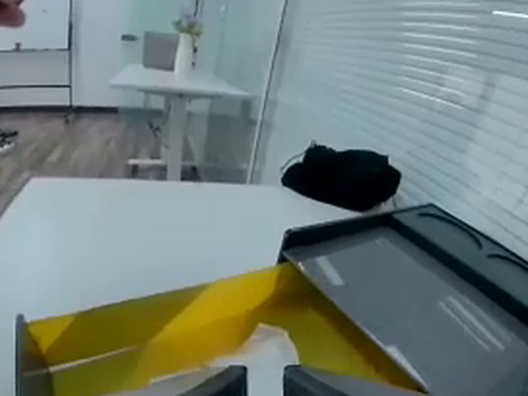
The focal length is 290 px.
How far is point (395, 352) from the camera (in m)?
0.17
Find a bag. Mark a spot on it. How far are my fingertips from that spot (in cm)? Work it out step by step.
Where the fingertips would meet: pixel (261, 357), depth ≈ 10.7 cm
Bag: pixel (348, 179), depth ≈ 47.5 cm
Ahead = object depth − fingertip depth = 47.5 − 10.7 = 36.8 cm
Right of the fingertips ≈ 12.1 cm
Down from the fingertips ≈ -12.0 cm
Straight-line distance = √(ahead² + right² + down²) = √(36.8² + 12.1² + (-12.0)²) = 40.6 cm
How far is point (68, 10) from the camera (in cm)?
248.8
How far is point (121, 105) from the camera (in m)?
3.38
